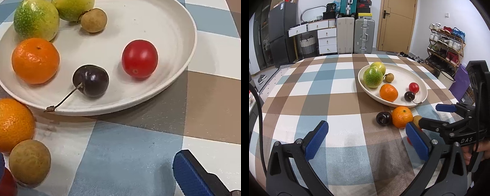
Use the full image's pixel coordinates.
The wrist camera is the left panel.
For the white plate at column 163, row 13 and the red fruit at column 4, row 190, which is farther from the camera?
The white plate, I'd say.
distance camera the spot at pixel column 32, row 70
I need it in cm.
Roughly 15.5 centimeters.
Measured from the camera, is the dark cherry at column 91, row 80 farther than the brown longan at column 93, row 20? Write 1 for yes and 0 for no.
0
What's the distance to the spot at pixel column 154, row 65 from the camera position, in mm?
Estimated at 158 millimeters.
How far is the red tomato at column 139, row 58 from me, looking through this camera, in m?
Depth: 0.154 meters.
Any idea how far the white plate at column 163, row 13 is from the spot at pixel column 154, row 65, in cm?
About 9.4 centimeters apart.
